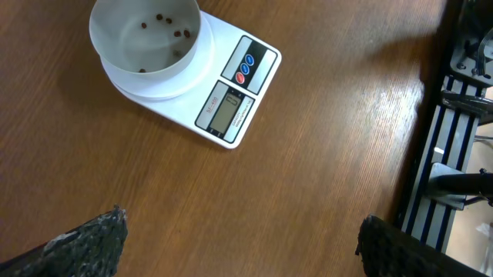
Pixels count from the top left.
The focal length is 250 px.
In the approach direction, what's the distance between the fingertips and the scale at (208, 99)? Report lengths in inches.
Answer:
9.5
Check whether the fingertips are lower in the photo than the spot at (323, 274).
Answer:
no
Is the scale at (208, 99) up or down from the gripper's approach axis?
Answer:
down
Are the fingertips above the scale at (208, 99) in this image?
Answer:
no
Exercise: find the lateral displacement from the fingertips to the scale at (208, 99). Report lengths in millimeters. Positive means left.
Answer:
49
